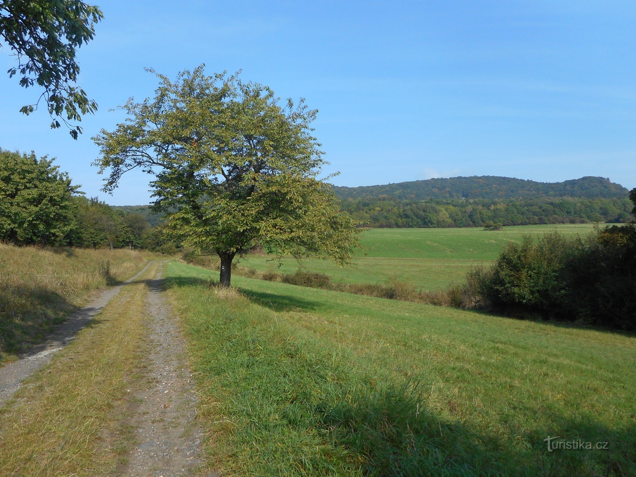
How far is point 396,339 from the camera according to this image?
13.3 m

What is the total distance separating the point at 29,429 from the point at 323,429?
3.35 meters

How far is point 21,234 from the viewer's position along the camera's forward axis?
30.6m

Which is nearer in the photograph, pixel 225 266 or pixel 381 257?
pixel 225 266

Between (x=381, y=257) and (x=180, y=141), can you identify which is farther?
(x=381, y=257)

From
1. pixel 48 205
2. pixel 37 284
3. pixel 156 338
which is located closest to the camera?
pixel 156 338

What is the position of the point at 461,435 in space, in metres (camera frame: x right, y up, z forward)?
(1.69, -2.32, 4.36)

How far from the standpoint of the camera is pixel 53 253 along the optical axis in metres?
26.5

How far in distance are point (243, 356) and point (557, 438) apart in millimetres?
5241

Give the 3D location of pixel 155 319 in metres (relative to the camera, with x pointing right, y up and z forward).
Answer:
(-5.22, -2.59, 12.01)

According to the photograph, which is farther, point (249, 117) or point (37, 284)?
point (249, 117)

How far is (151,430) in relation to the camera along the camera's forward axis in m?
4.63

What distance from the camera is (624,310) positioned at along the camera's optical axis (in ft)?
79.4

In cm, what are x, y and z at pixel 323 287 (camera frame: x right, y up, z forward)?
(60, -531, 4043)

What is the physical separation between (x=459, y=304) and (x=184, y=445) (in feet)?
109

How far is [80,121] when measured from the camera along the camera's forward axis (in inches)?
283

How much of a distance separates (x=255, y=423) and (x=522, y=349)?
12.8 meters

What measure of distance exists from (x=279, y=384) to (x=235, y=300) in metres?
8.65

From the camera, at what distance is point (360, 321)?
17.2 m

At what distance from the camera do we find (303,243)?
15.4 m

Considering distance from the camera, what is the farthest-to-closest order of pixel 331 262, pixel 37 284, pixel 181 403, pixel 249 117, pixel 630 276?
pixel 331 262 → pixel 630 276 → pixel 249 117 → pixel 37 284 → pixel 181 403

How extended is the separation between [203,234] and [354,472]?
557 inches

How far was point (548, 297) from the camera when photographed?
28030 millimetres
